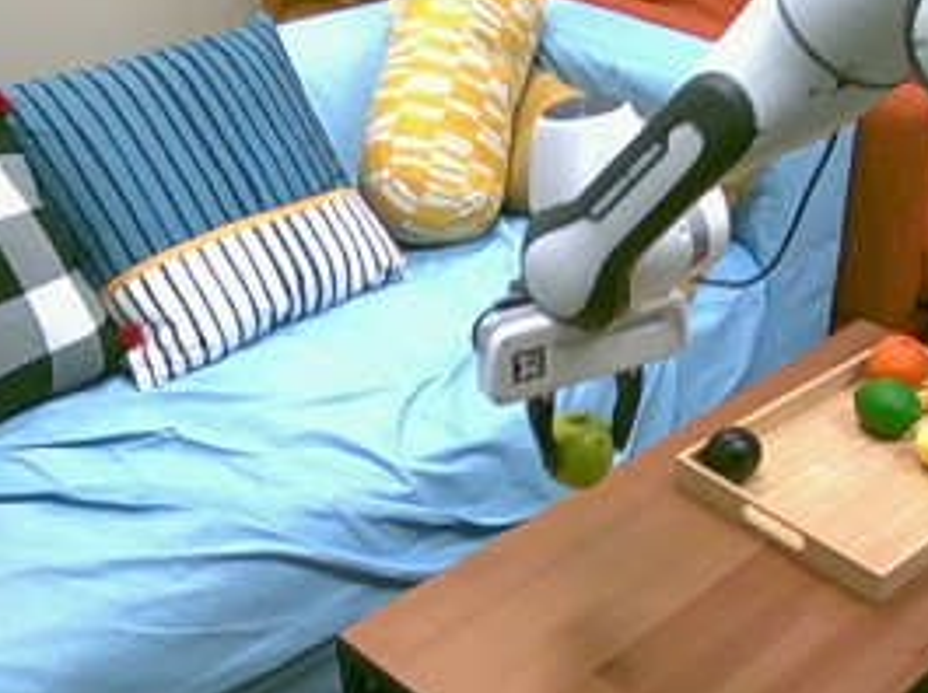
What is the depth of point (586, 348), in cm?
122.8
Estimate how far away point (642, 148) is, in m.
0.955
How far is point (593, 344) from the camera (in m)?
1.230
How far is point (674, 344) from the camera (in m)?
1.274
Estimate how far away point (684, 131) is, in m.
0.931
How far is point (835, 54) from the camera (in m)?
0.873
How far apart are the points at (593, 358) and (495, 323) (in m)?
0.101
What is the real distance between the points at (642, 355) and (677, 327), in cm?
4.1
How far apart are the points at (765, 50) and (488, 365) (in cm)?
39.7
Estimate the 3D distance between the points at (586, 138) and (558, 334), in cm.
18.4
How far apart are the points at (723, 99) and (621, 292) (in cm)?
17.0
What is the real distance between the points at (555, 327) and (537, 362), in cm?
3.5
